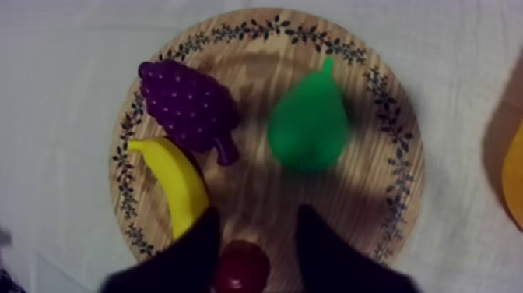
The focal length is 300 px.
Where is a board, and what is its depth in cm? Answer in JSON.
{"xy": [393, 195], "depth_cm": 23.6}
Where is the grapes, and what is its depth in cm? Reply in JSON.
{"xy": [187, 105], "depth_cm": 23.6}
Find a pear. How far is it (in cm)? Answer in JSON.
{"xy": [307, 126], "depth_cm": 20.8}
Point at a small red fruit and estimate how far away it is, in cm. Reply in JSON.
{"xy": [243, 265], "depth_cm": 22.8}
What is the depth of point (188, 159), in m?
0.274
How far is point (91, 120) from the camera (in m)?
0.315
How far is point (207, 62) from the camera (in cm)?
28.4
